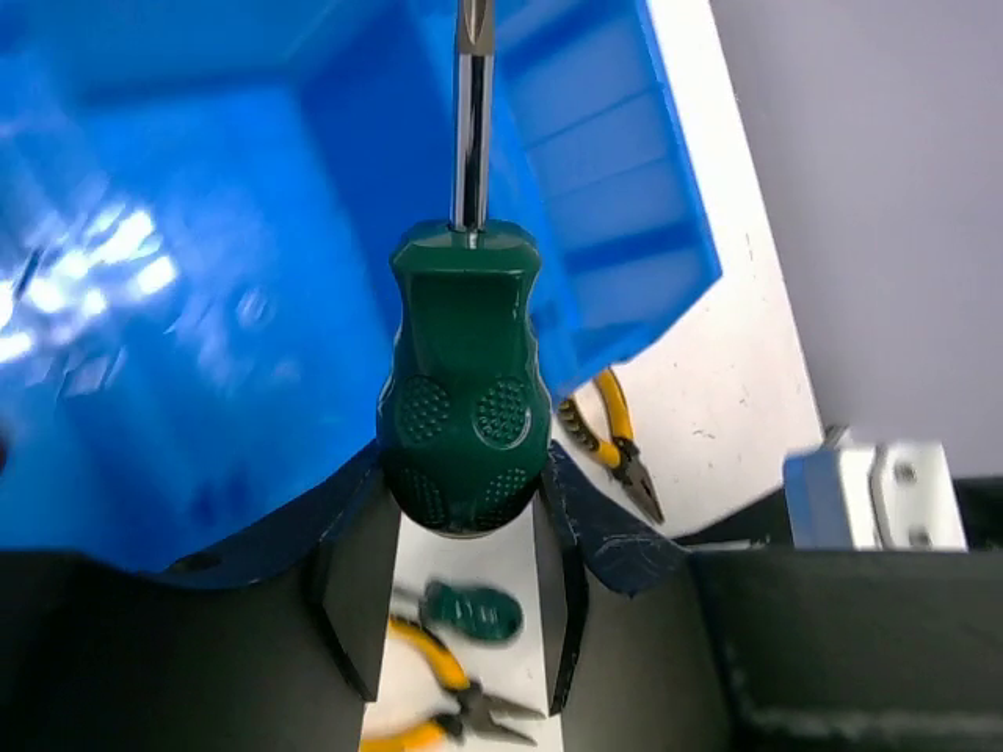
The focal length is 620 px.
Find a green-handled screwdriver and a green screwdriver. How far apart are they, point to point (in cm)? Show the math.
Green-handled screwdriver: pixel (464, 403), depth ≈ 11.1 cm
Green screwdriver: pixel (486, 614), depth ≈ 34.7 cm
Gap in the image plane ≈ 12.8 cm
Depth gap = 34.7 - 11.1 = 23.6 cm
Total distance = √(gap in the image plane² + depth gap²) = √(12.8² + 23.6²) = 26.8 cm
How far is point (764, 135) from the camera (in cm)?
66.1
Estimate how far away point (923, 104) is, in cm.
56.1
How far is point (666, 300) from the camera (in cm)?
38.8
